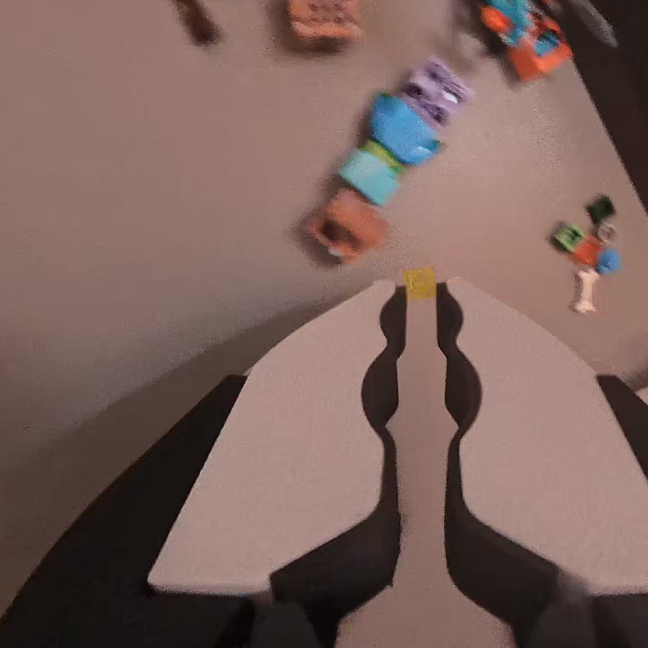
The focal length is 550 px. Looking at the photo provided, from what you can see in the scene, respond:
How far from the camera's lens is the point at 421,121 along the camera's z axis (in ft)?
0.507

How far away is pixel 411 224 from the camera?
172mm

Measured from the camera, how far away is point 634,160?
175 mm

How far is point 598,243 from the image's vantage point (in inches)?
6.88

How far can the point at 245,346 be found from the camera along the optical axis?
17.3 cm

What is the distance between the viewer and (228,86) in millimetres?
162
